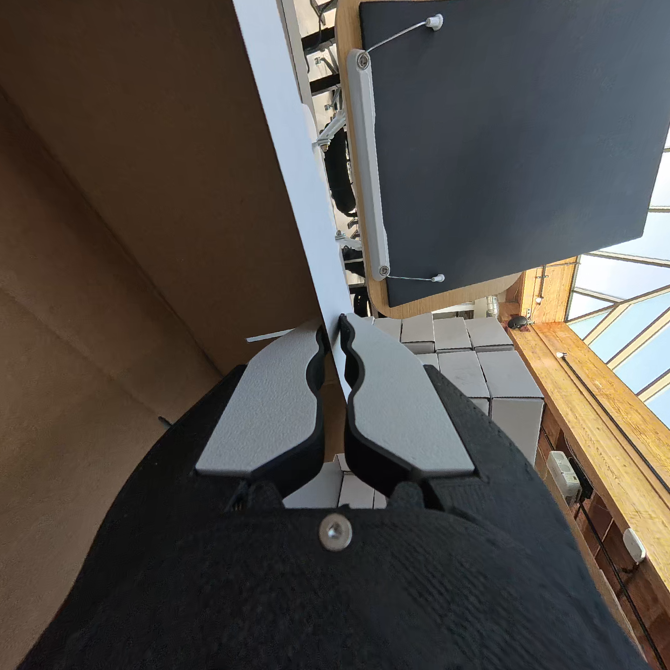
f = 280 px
How far away from the viewer does pixel (133, 196) sit?
The distance from the camera to pixel (133, 196) is 12.1 centimeters.
Give the depth of pixel (416, 262) relative to the camera.
Looking through the camera, pixel (416, 262) is about 35.2 centimeters away.
I'd like the distance from the camera to pixel (42, 152).
The camera's distance to pixel (42, 152) comes out to 11.1 centimeters.
Give an estimate of the distance between pixel (42, 152) and pixel (416, 262).
As the crow flies, pixel (42, 152) to pixel (416, 262) is 32.5 centimeters.
Tell me whether pixel (251, 315) is closer to the camera than pixel (478, 392).
Yes.
How far away from the viewer does pixel (87, 154) sit?
From where the picture was taken, pixel (87, 154) is about 11.1 centimeters away.
